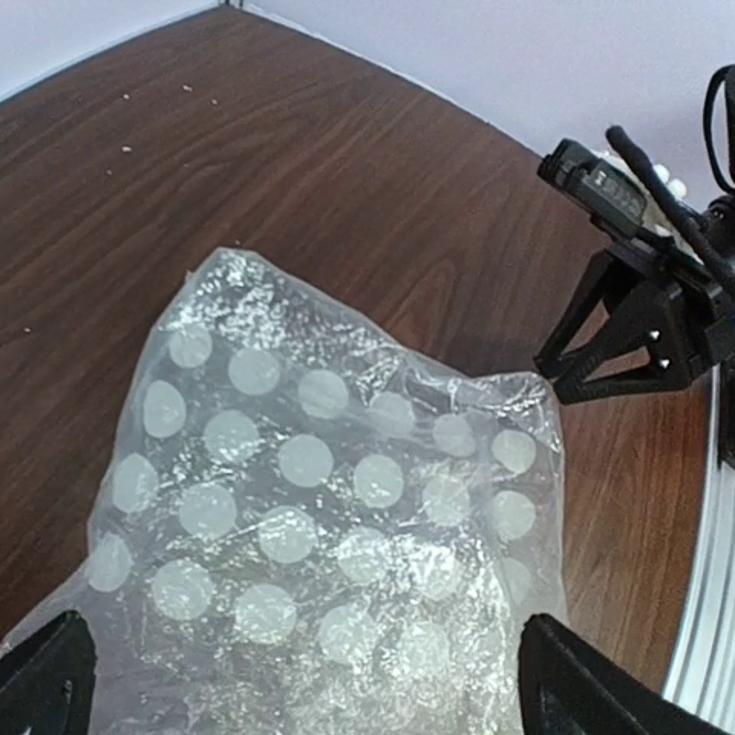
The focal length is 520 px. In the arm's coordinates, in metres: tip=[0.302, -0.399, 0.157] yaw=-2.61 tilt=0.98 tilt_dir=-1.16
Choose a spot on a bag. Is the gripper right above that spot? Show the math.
Bag: pixel (320, 522)
Where the gripper would land: (248, 656)
Error right in the image ≈ 0.034 m
Error up in the image ≈ 0.069 m
Image right, in the arm's axes = (cos(yaw), sin(yaw)) = (cos(-2.61), sin(-2.61)) = (-0.862, -0.507)
Image up, in the arm's axes = (-sin(yaw), cos(yaw)) = (0.507, -0.862)
Move = error right × image right + error up × image up = 0.034 × (-0.862, -0.507) + 0.069 × (0.507, -0.862) = (0.006, -0.077) m
New position = tip + move = (0.302, -0.399) + (0.006, -0.077) = (0.308, -0.476) m
Length of the move = √(0.006² + (-0.077)²) = 0.077 m
Lined up (within 0.02 m)? 0.077 ≥ 0.02, so no
